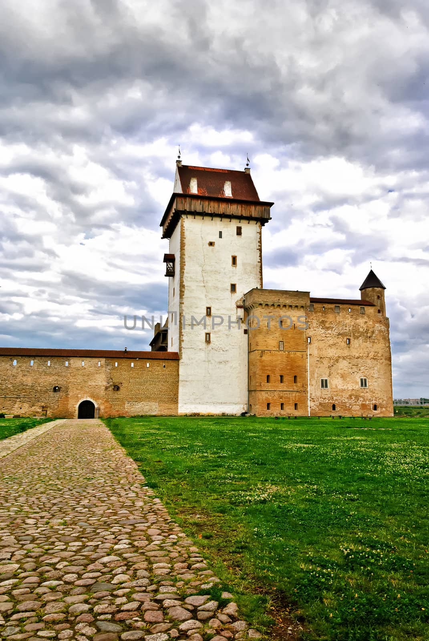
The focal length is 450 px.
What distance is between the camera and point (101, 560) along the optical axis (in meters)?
4.72

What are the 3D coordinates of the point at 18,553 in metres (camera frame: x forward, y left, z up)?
(4.92, 2.14, -2.54)

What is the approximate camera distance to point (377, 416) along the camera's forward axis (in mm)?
44531

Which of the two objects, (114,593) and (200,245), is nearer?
(114,593)

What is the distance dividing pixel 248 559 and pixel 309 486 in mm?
3842

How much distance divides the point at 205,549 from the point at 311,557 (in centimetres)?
118

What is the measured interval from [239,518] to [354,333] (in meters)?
41.2

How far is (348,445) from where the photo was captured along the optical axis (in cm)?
1477

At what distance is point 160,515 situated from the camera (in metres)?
6.60

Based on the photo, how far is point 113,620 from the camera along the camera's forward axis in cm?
348

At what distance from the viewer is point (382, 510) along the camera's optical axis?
673 cm

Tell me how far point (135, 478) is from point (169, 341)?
36057 mm

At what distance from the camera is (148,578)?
429cm

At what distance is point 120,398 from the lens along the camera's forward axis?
124 feet

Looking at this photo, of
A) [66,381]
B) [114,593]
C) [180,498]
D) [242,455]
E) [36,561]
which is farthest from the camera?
[66,381]

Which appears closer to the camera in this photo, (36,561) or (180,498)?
(36,561)

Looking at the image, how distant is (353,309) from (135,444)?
3461 cm

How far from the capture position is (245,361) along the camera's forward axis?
4172 centimetres

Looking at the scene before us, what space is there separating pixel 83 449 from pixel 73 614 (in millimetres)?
11534

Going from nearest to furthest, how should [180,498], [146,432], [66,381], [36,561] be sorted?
[36,561] < [180,498] < [146,432] < [66,381]

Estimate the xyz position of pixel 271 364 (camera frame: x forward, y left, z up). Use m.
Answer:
(39.84, -5.02, -3.87)

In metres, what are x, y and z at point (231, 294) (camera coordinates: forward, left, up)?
(42.31, -1.58, 2.46)

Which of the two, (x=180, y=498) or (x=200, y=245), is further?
(x=200, y=245)
